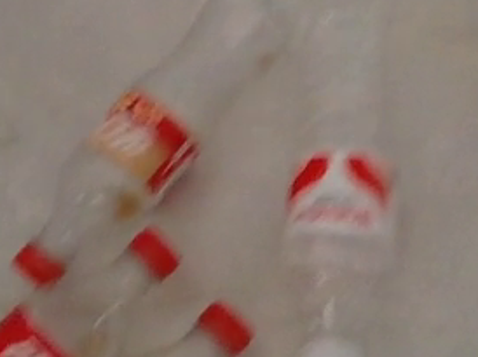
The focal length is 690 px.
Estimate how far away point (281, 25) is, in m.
0.45
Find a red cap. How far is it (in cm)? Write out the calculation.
Position in the image: (220, 323)
Opposite edges: (206, 311), (246, 346)
Span in the image = √((246 − 206)² + (346 − 311)²) = 53 px
Real span ≈ 2.9 cm
Distance from the camera = focal length × real span ÷ span in the image = 690 × 2.9 ÷ 53 = 37.8 cm
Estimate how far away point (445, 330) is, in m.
0.39
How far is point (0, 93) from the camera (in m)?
0.52
